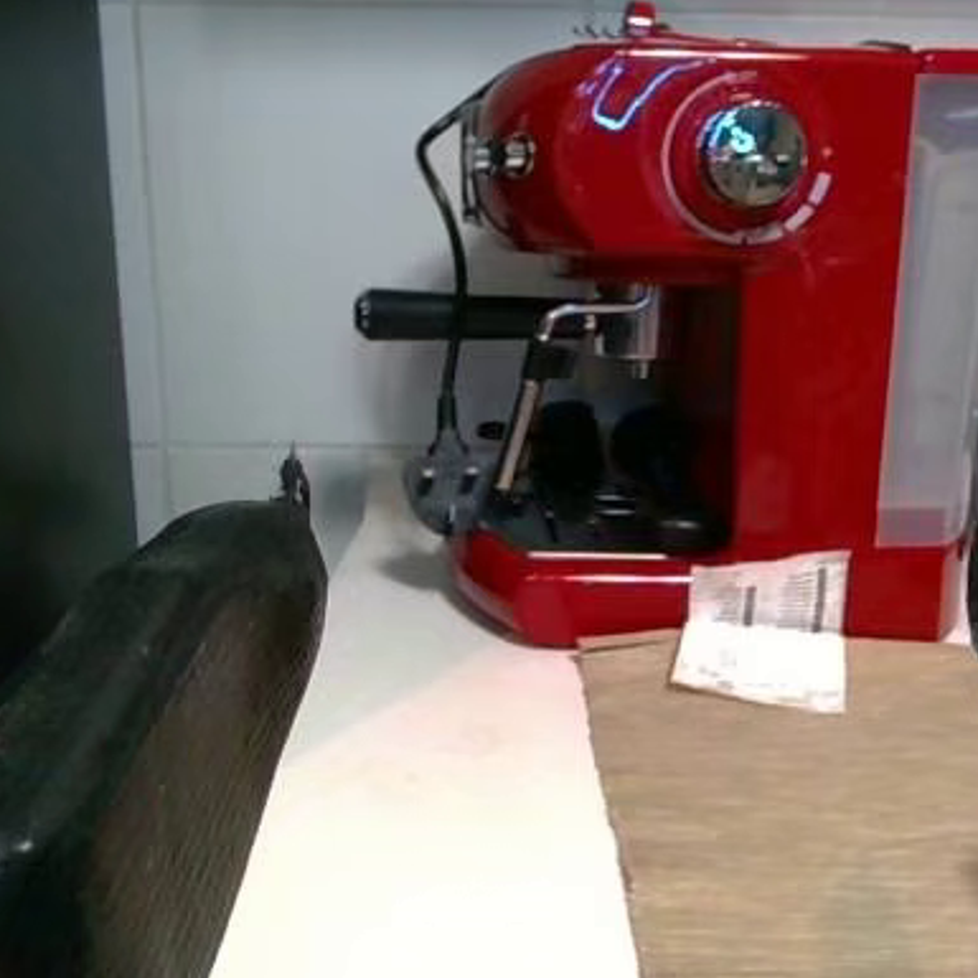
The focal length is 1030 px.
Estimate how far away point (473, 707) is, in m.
0.417
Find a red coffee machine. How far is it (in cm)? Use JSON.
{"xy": [732, 316], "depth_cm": 47.8}
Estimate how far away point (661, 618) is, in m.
0.475
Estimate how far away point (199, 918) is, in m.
0.073
